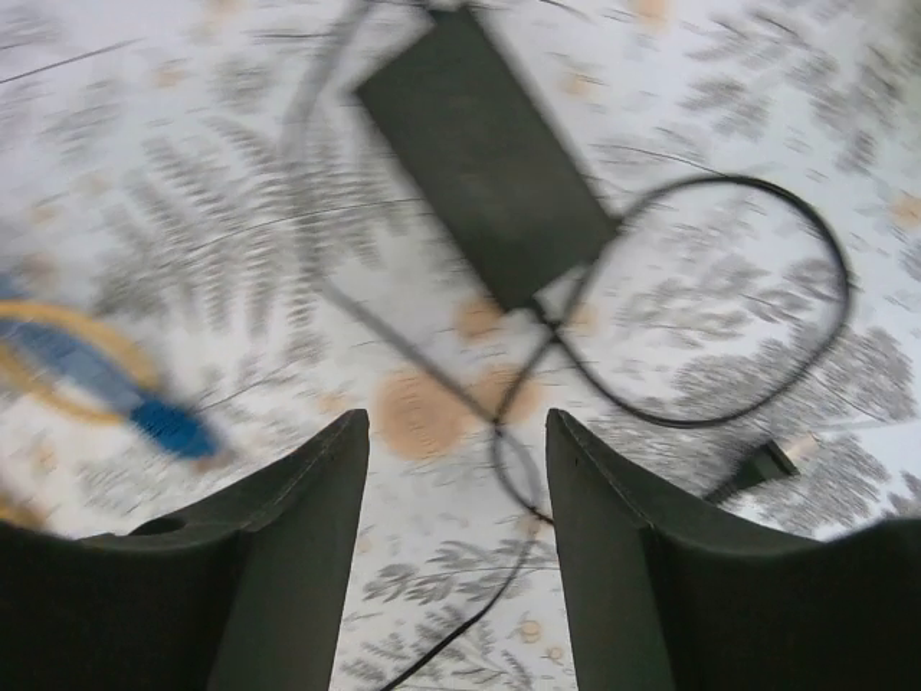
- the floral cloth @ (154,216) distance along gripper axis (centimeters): 13.1
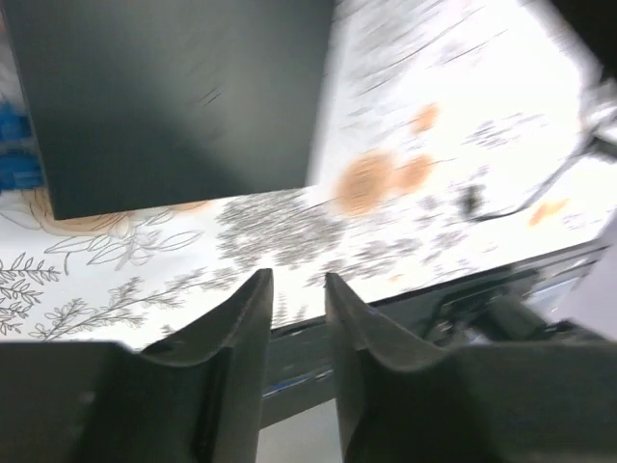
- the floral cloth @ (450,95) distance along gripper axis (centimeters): 12.2
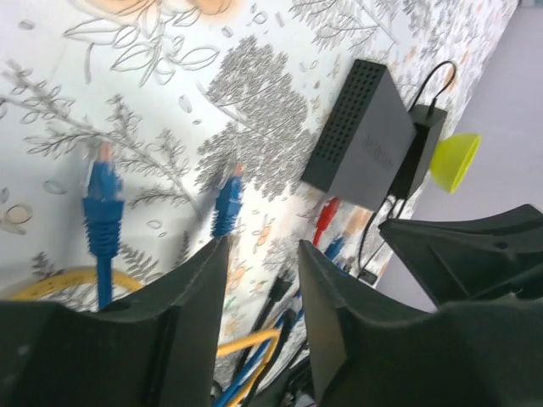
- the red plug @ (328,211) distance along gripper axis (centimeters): 10.4
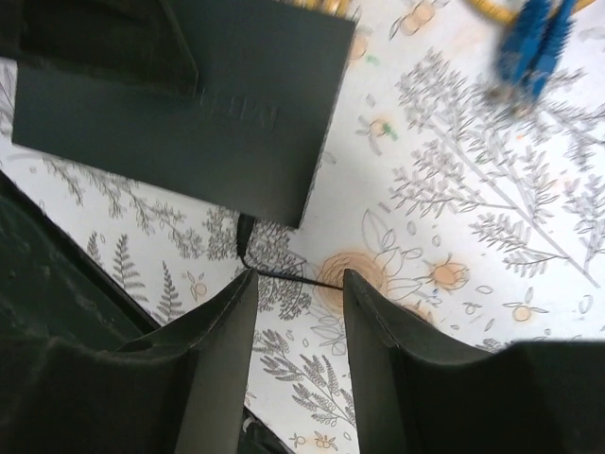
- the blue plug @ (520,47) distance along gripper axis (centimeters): 9.1
